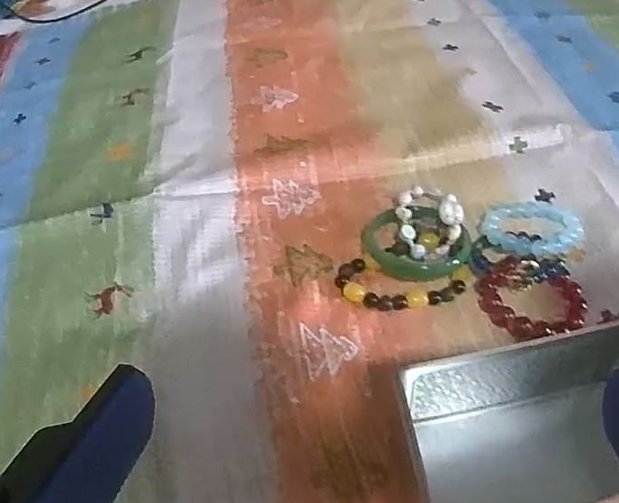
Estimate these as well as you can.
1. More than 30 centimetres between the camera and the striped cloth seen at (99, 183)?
Yes.
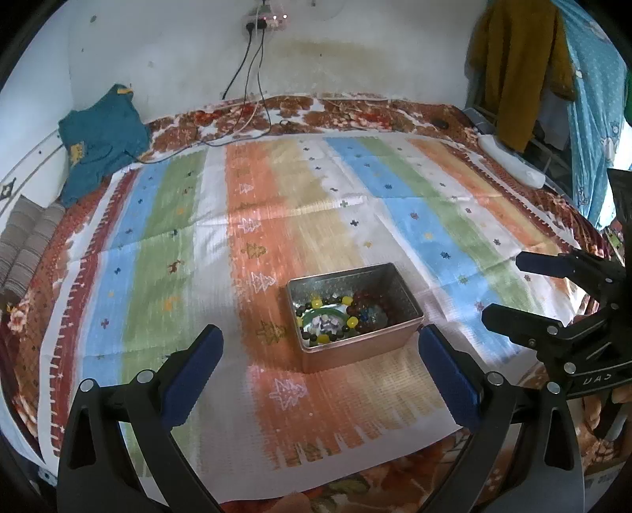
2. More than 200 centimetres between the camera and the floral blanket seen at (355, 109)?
No.
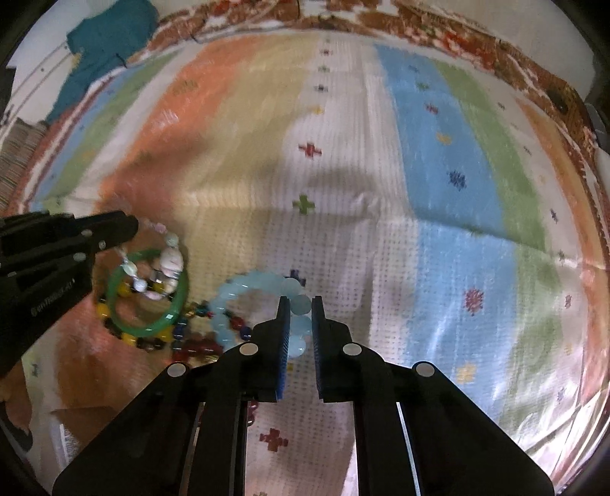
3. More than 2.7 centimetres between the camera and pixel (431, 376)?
Yes.
